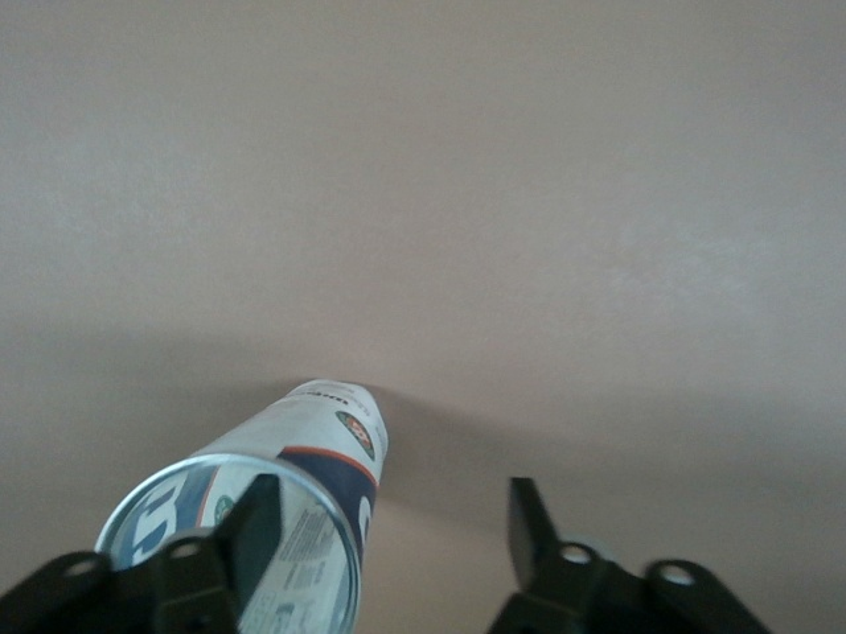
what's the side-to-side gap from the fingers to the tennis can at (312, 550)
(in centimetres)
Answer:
Left by 3.0 centimetres
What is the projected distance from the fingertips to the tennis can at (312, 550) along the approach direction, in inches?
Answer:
0.5 inches
